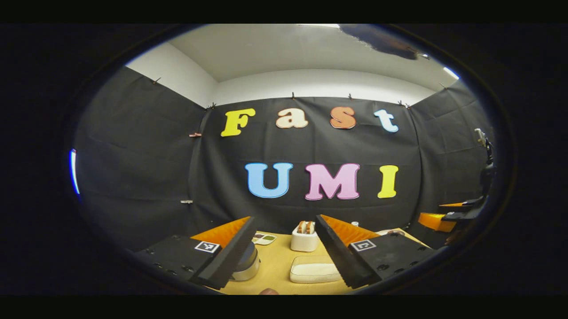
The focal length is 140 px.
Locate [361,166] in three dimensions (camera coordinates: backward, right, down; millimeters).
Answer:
(-844, 519, 31)

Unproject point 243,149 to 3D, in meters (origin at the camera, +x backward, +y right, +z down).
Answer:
(-1.055, -0.310, -0.116)

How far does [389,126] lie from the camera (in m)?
0.78

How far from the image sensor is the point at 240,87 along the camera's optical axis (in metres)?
1.31

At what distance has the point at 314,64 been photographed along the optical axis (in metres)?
1.08

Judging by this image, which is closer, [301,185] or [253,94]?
[301,185]

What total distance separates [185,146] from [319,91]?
1278 millimetres

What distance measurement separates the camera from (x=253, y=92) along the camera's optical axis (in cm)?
124.0

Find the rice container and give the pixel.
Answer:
[314,269]

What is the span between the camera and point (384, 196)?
74.8 cm

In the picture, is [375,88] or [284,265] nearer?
[284,265]

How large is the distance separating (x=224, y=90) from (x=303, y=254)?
74.07 inches

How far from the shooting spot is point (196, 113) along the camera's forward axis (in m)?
1.10

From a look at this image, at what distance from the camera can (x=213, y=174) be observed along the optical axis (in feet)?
3.46

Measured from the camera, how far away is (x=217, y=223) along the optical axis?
1037 millimetres

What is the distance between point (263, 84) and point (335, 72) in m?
0.73

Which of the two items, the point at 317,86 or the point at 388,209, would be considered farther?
the point at 317,86

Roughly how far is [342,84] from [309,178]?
95.3 cm
